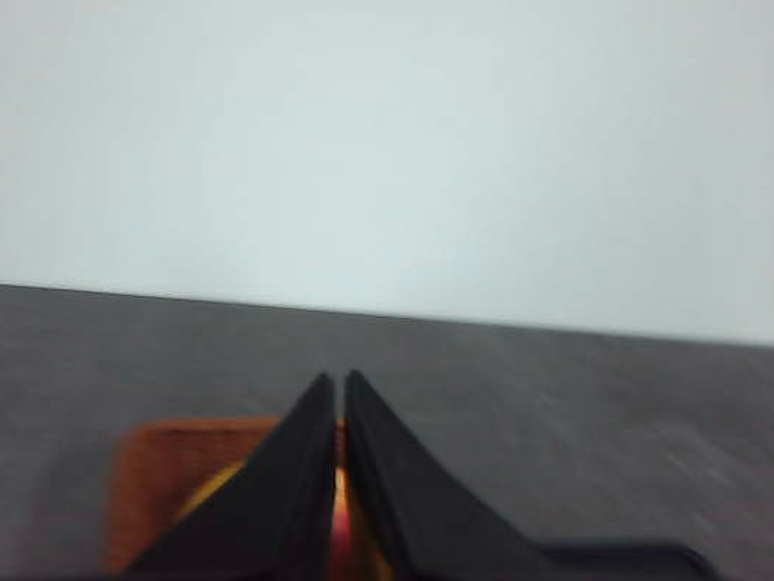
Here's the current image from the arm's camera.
[INFO] claw alignment to the basket at column 154, row 474: 14.0 cm left, 27.2 cm down
[INFO] forward reach from the fingertips to the basket at column 154, row 474: 29.6 cm
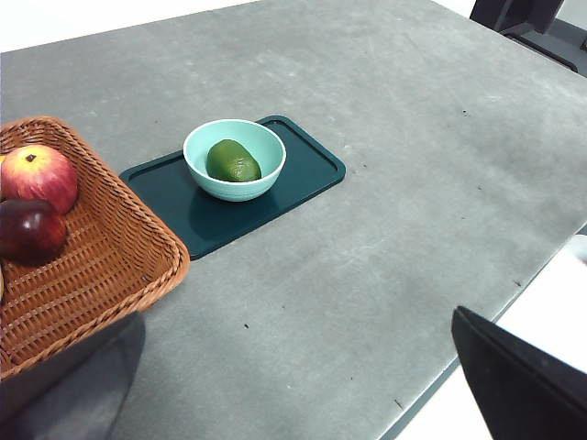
[INFO] forward reach from the fingertips to the wicker basket at column 102, row 276: 27.0 cm
